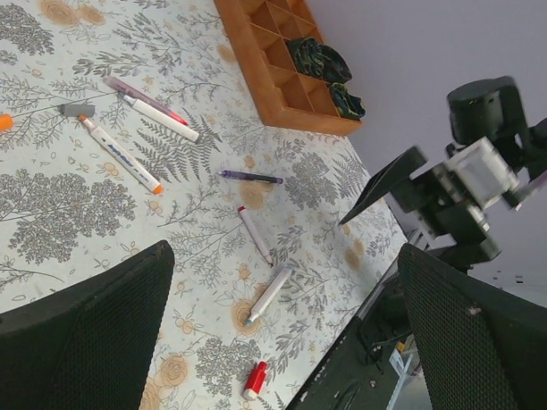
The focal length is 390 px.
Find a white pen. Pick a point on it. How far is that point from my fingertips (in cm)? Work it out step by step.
Where the fingertips would meet: pixel (286, 248), depth ≈ 14.9 cm
White pen: pixel (99, 135), depth ≈ 39.9 cm
Ahead = object depth - fingertip depth = 39.9 - 14.9 = 25.0 cm
Right of the fingertips ≈ -19.9 cm
Down from the fingertips ≈ -8.6 cm
Distance = √(ahead² + right² + down²) = √(25.0² + (-19.9)² + (-8.6)²) = 33.1 cm
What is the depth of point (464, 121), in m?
0.411
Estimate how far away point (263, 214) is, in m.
0.540
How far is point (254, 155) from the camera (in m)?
0.581
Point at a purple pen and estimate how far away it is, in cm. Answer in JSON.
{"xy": [236, 175], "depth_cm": 52.6}
